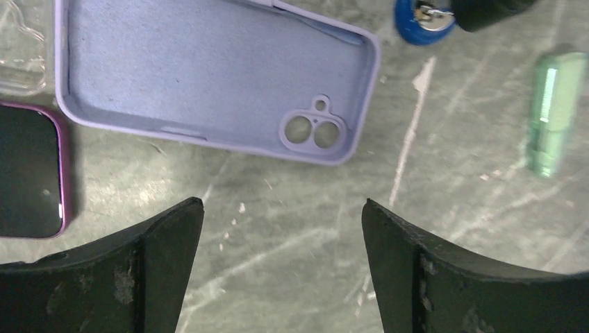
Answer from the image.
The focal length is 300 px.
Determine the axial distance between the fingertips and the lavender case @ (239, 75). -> 5.7 centimeters
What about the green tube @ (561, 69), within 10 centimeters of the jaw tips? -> no
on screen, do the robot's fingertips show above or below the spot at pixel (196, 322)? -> above
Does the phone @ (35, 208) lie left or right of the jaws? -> left
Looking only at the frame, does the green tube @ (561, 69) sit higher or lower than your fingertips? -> higher
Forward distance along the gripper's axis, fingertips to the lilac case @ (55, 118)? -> 2.8 centimeters
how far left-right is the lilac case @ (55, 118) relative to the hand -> left: 10.9 centimeters
